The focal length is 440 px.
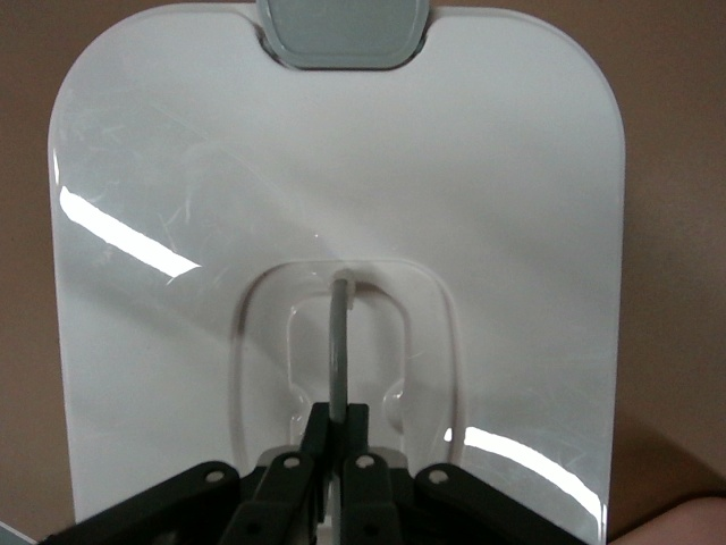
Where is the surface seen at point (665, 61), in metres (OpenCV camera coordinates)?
(0.192, -0.139, 0.280)

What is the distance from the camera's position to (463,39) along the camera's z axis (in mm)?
180

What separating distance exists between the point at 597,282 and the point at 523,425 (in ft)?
0.237

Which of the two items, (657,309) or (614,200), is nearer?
(614,200)

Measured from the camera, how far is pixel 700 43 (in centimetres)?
27.4

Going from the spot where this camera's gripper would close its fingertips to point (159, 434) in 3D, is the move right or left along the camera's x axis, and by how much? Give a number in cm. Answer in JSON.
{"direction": "left", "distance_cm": 8.1}

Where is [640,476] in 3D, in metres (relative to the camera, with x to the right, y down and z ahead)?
(0.254, 0.185, 0.405)

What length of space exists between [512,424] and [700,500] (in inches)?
13.57

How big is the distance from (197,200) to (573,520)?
0.734 ft

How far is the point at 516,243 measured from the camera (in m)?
0.188

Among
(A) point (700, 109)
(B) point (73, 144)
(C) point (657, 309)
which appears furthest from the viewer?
(C) point (657, 309)

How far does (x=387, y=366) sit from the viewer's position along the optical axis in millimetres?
202

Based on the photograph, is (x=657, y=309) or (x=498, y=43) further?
(x=657, y=309)

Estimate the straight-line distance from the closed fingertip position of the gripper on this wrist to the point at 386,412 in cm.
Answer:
4.4

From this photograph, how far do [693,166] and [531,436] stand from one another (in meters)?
0.234

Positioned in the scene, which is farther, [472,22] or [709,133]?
[709,133]

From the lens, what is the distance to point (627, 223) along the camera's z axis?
321 millimetres

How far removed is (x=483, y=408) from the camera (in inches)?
7.88

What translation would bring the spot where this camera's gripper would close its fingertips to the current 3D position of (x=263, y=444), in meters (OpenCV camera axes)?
(-0.037, 0.014, 0.036)

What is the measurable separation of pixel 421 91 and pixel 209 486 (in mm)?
159

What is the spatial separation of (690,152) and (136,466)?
378mm

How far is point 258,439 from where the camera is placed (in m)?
0.199

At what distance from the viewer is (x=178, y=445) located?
192mm

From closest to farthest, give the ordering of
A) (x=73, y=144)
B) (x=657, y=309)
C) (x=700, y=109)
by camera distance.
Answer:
(x=73, y=144) → (x=700, y=109) → (x=657, y=309)

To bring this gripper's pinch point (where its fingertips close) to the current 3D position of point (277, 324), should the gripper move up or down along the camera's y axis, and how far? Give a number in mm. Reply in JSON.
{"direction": "up", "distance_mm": 41}

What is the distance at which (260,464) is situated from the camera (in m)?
0.131

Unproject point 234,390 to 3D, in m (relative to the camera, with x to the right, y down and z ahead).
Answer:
(-0.059, 0.050, 0.196)
